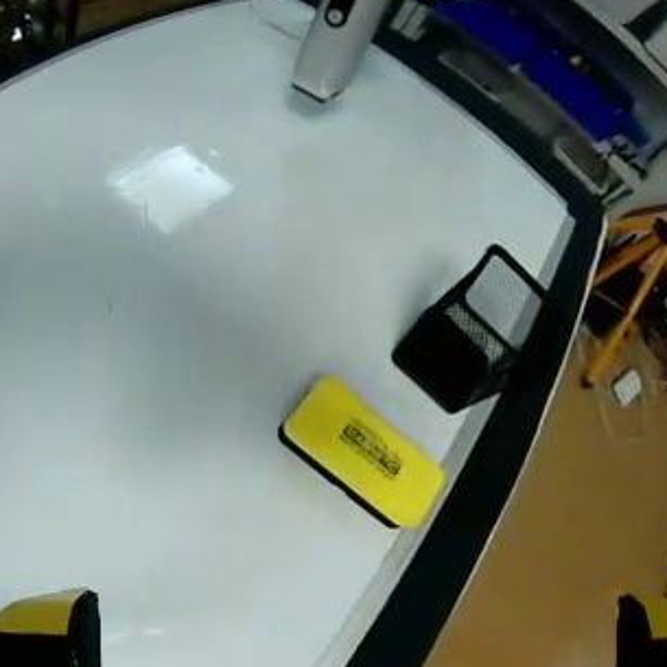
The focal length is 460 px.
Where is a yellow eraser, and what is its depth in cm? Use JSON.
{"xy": [331, 429], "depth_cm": 28.9}
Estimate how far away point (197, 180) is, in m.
0.338
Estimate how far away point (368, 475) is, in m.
0.290
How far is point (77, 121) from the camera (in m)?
0.306
